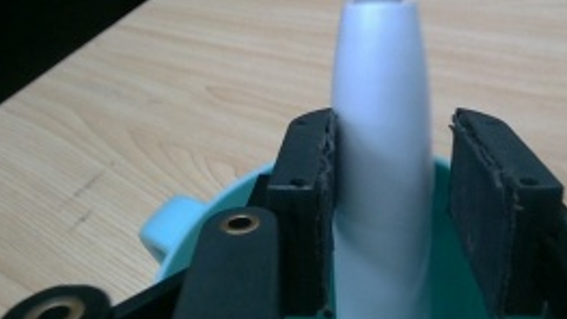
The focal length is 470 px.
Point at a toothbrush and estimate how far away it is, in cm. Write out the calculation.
Location: (382, 218)
Edges: (339, 119), (430, 118)
Span in pixels = √((430 - 339)² + (119 - 118)²) = 91 px
Real span ≈ 1.8 cm
Distance from the camera = focal length × real span / span in pixels = 470 × 1.8 / 91 = 9.3 cm
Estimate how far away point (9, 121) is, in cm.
34.4
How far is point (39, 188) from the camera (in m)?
0.286
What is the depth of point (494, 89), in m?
0.286
